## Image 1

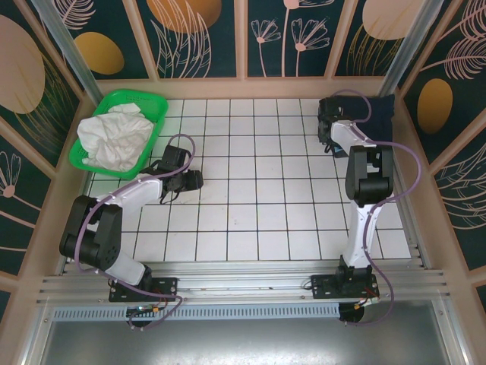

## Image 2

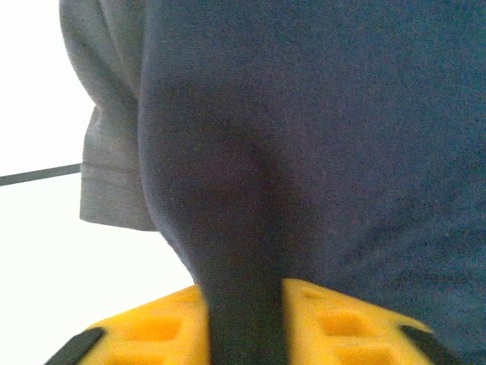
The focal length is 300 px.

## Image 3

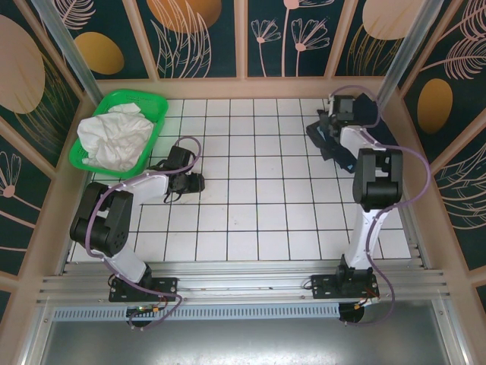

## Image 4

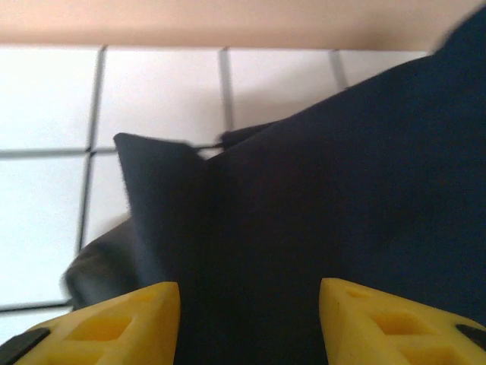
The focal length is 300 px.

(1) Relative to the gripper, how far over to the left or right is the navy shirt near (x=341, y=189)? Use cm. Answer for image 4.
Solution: right: 5.0 cm
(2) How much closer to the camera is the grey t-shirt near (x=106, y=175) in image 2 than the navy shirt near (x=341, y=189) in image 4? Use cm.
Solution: 4.2 cm
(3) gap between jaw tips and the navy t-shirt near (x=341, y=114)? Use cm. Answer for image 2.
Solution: approx. 6.6 cm
